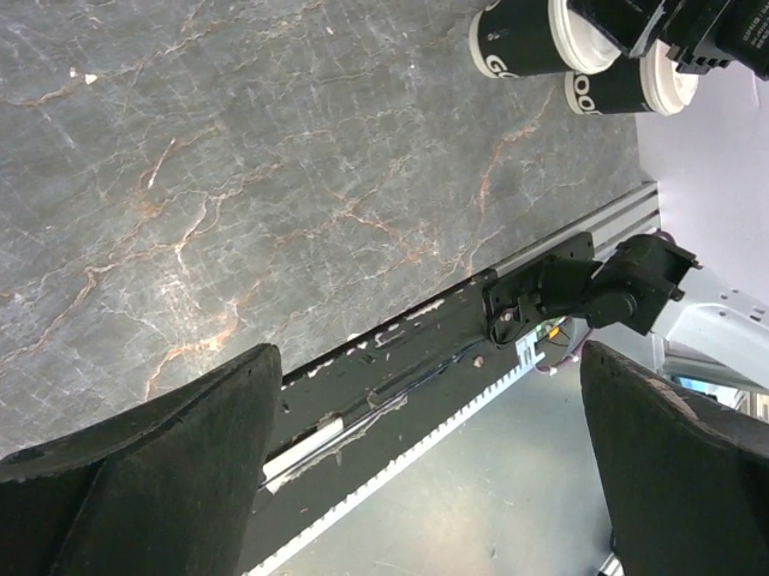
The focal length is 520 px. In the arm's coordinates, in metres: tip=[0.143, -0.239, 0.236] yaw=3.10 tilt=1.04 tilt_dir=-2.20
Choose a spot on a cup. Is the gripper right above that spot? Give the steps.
Cup: at (534, 39)
Spot straight below the gripper: (169, 297)
Offset right in the picture: about 0.258 m
Offset up in the picture: about 0.198 m
Picture right, in the arm's axes = (cos(yaw), sin(yaw)) = (cos(3.10), sin(3.10)) = (-0.999, 0.042)
Picture up, in the arm's axes = (-sin(yaw), cos(yaw)) = (-0.042, -0.999)
Move = offset right * picture right + offset up * picture up = 0.258 * (-0.999, 0.042) + 0.198 * (-0.042, -0.999) = (-0.266, -0.187) m
Target = tip + move = (0.143, -0.239) + (-0.266, -0.187) = (-0.123, -0.426) m
Length of the move = sqrt((-0.266)^2 + (-0.187)^2) = 0.325 m
Lined up (within 0.02 m)? 0.325 >= 0.02, so no
